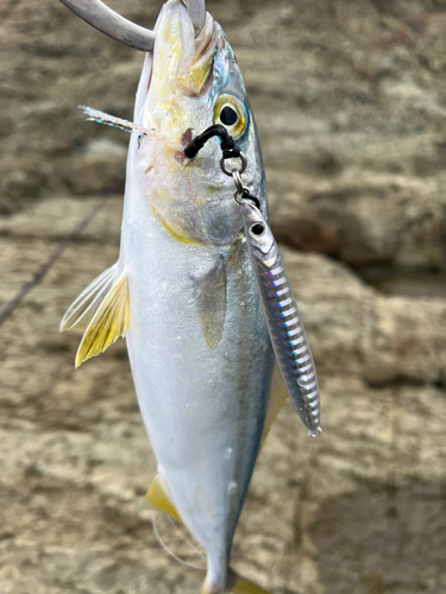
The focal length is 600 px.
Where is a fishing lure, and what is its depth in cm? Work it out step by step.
Location: (282, 316)
Edges: (246, 197), (315, 435)
Size in the image = √((315 − 246)² + (435 − 197)²) = 248 px
True size ≈ 8.3 cm
Distance from the camera = focal length × true size / size in the image = 600 × 8.3 / 248 = 20.1 cm
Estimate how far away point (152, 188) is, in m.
0.219
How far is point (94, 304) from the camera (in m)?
0.237
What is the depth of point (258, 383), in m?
0.253
